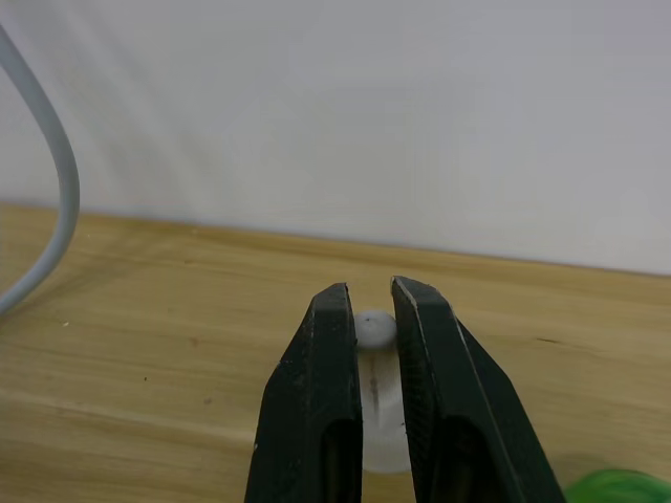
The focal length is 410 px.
Q: So how far away from us is pixel (558, 267) in this picture? Reply in plain English.
A: Around 0.194 m.
Q: the camera and pixel (148, 82) more than 0.07 m apart? Yes or no?
A: Yes.
Q: What is the distance between the camera and pixel (107, 271)? Reply in plain English.
A: Looks like 0.182 m.
Q: distance from camera to pixel (472, 260)? Reply in plain English.
A: Estimated at 0.196 m.
Q: I'd like the distance from the camera to pixel (141, 310). Reply in plain English.
A: I'd estimate 0.168 m.
Q: Is pixel (135, 137) located more distant from the camera compared to pixel (316, 347)? Yes or no?
A: Yes.
